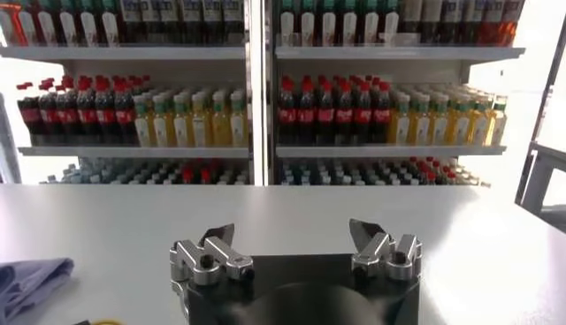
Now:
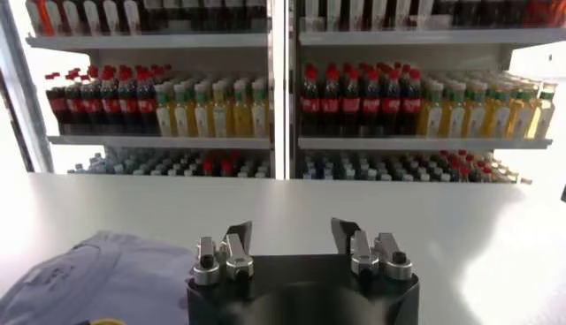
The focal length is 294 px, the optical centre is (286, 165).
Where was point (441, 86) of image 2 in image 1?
[408, 97]
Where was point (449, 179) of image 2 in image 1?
[418, 184]
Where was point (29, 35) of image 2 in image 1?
[1, 45]
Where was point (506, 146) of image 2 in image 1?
[468, 152]
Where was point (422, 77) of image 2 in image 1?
[390, 89]
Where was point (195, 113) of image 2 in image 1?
[175, 123]
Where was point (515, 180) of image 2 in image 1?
[476, 183]
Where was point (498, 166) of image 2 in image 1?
[461, 171]
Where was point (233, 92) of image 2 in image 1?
[212, 103]
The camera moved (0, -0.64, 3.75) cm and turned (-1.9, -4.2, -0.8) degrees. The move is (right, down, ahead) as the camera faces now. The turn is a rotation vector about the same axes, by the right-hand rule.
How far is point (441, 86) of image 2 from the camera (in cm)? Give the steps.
In image 1: (408, 97)
Lens distortion: small
Corrected for the turn = (408, 97) rotated by (1.9, 4.2, 0.8) degrees = (436, 86)
Disparity in x = 436 - 441 = -5 px, too small to triangulate
Depth by eye ~ 98.8 cm
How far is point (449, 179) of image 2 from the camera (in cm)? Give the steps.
In image 1: (418, 184)
Lens distortion: small
Corrected for the turn = (418, 184) rotated by (1.9, 4.2, 0.8) degrees = (444, 177)
Disparity in x = 444 - 449 = -5 px, too small to triangulate
Depth by eye ~ 108.1 cm
